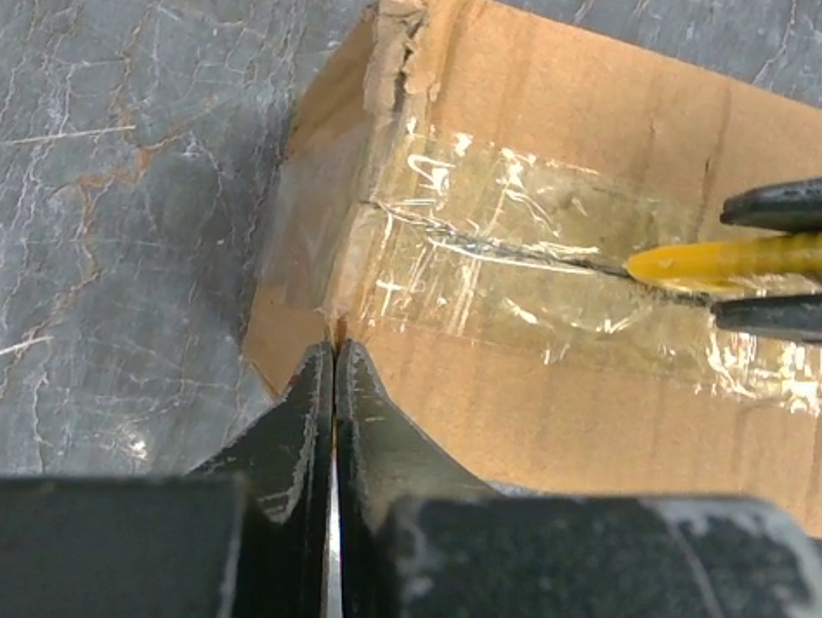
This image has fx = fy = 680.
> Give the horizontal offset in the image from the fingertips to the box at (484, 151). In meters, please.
0.035 m to the right.
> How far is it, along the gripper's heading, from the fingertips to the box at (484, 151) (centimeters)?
About 4.2 cm.
